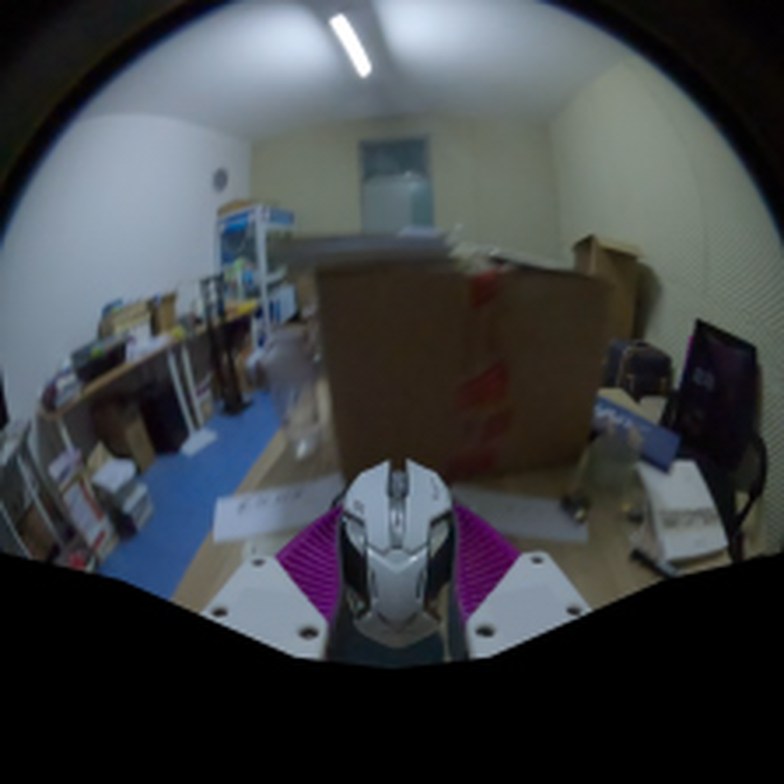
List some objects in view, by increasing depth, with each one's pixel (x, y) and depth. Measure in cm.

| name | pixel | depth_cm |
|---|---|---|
| cardboard box | [442, 369] | 36.9 |
| white paper sheet | [512, 516] | 37.5 |
| white paper sheet | [281, 509] | 40.9 |
| clear plastic bottle | [288, 362] | 46.4 |
| cardboard box | [617, 264] | 150.0 |
| cardboard box | [162, 309] | 179.2 |
| black metal stand | [222, 358] | 215.8 |

